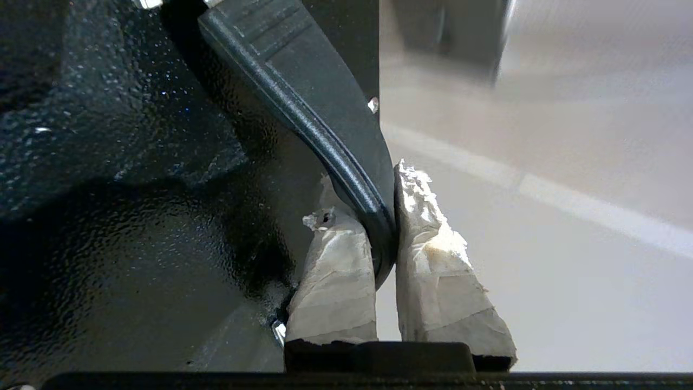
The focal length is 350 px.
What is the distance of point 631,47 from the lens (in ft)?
0.707

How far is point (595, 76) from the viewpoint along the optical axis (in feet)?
0.800

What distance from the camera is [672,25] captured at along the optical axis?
7.60 inches

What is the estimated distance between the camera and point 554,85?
0.880ft

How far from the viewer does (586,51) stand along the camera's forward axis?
0.754ft

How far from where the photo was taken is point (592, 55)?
23.1cm

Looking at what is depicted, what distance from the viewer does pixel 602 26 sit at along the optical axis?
0.689 ft
